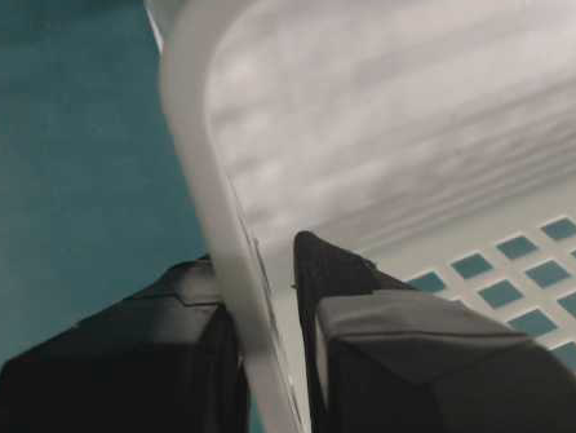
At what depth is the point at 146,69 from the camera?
0.21 m

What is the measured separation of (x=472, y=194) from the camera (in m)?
0.27

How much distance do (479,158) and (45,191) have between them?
13.5 cm

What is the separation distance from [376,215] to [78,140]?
3.78 inches

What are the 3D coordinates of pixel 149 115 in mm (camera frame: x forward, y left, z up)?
(221, 37, 27)

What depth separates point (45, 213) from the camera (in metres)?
0.22

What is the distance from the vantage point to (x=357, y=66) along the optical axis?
0.23 metres

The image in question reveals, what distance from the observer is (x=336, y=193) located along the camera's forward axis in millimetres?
251

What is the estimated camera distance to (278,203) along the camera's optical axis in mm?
246

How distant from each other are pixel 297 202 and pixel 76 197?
6.5cm

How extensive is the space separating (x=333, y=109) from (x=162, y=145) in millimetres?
51

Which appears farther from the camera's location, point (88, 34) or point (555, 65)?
point (555, 65)

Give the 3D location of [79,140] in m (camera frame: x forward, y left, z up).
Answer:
(0.218, 0.055, 0.020)

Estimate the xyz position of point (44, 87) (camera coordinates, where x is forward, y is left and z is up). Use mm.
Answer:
(210, 62, 33)

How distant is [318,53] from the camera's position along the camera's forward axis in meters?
0.23

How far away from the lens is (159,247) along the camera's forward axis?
237mm

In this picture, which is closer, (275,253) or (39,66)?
(39,66)

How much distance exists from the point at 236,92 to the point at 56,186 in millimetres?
55

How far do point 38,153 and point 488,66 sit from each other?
0.440 feet

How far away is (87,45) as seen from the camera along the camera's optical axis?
8.21 inches

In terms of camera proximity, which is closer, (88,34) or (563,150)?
(88,34)
